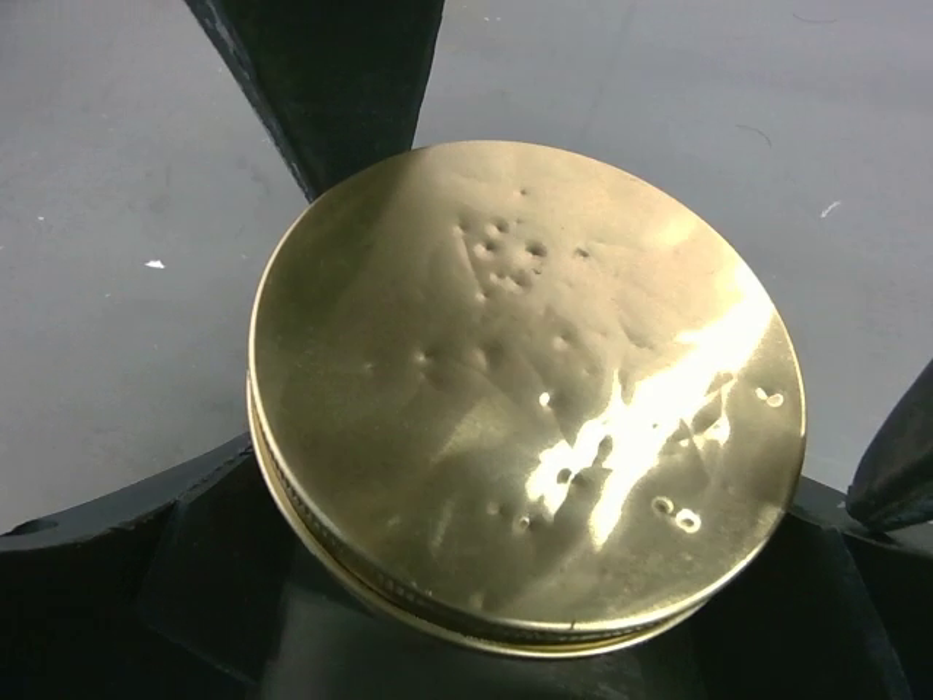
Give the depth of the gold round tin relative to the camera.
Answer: 80 millimetres
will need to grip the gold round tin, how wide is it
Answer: 77 millimetres
